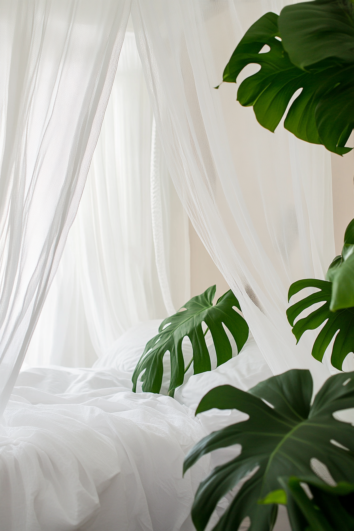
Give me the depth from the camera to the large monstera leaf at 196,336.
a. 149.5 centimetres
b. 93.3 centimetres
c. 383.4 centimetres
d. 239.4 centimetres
d. 239.4 centimetres

